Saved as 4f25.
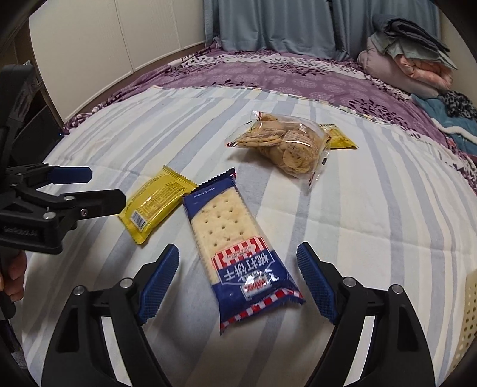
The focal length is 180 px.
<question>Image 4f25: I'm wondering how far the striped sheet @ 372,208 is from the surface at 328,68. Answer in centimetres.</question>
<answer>about 101.5 centimetres</answer>
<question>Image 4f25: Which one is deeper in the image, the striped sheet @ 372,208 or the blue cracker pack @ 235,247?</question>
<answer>the striped sheet</answer>
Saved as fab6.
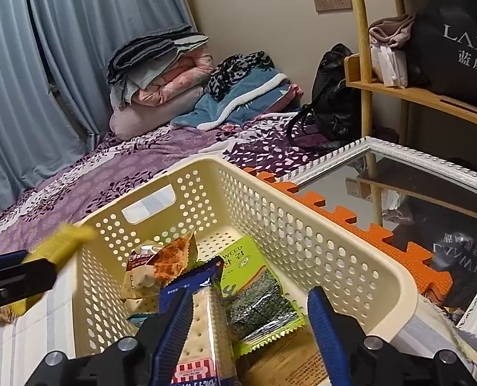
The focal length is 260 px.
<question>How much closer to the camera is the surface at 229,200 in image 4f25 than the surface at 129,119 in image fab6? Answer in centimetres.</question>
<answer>115.9 centimetres</answer>
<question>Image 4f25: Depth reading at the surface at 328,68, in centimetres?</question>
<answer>about 74.5 centimetres</answer>
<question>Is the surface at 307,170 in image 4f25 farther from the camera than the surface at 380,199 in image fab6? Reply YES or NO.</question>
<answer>NO</answer>
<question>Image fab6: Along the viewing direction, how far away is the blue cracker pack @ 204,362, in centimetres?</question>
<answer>about 12.4 centimetres</answer>
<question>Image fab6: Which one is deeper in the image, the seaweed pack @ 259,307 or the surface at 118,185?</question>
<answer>the surface at 118,185</answer>
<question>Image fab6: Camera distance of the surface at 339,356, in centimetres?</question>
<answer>about 6.7 centimetres</answer>
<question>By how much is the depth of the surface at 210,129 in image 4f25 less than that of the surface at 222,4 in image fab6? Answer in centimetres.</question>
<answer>100.6 centimetres</answer>
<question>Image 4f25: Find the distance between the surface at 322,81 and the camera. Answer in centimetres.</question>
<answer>about 59.4 centimetres</answer>
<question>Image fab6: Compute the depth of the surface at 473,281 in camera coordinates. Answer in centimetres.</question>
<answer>about 19.0 centimetres</answer>
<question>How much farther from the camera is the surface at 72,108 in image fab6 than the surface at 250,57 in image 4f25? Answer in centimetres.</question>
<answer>41.8 centimetres</answer>
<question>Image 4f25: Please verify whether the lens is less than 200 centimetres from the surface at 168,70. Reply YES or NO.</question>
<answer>YES</answer>
